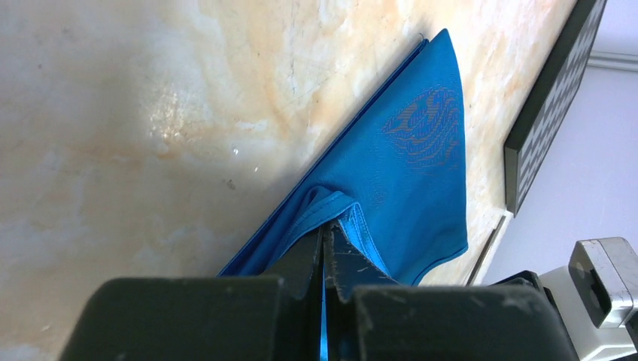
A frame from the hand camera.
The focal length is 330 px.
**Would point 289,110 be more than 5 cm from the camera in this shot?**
Yes.

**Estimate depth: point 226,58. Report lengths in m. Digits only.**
0.092

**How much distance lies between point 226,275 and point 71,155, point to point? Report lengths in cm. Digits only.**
6.8

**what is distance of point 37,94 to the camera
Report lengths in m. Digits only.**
0.064

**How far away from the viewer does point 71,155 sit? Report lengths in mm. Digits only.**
72

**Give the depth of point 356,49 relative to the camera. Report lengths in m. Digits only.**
0.132

